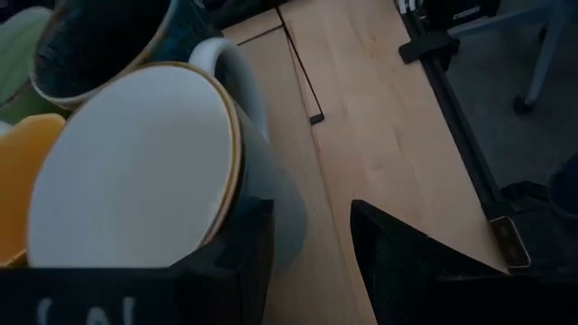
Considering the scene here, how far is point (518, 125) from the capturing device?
3.587 feet

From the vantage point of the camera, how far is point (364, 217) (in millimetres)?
91

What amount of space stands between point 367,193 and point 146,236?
278 mm

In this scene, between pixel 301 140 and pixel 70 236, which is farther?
pixel 301 140

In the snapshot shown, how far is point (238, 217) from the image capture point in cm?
8.9

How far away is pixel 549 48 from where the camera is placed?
1.032m

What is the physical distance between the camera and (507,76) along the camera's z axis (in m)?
1.169

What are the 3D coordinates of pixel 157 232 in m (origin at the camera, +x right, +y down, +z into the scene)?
(-0.043, 0.022, 0.094)

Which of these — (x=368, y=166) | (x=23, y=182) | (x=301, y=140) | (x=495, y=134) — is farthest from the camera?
(x=495, y=134)

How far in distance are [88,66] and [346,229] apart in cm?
27.8

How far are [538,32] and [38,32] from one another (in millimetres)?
1607

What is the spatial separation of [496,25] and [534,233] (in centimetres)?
126.2

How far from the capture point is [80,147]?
0.116 meters

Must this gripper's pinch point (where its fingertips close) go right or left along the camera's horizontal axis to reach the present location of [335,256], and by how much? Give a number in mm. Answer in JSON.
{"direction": "right", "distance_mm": 39}

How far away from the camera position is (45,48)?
168mm

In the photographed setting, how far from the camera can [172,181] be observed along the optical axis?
0.099m

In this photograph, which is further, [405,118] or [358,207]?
[405,118]

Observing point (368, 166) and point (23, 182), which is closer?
point (23, 182)

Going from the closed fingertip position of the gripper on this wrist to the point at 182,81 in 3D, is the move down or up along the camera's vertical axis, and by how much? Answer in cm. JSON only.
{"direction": "up", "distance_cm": 5.0}

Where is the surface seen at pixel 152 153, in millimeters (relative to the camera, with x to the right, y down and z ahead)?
(-51, -4, 107)

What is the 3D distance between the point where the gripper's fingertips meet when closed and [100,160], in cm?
8.8

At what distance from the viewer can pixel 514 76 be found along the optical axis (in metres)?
1.160

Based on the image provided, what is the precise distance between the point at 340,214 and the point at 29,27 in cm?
32.1

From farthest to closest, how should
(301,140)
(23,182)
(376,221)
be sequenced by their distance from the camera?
(301,140) > (23,182) > (376,221)

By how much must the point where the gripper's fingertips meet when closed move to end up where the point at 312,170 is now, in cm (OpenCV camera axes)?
(1.6, -1.3, 25.9)

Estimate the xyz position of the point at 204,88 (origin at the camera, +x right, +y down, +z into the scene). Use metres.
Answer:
(-0.030, -0.027, 0.101)

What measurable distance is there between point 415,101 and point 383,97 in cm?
3.9
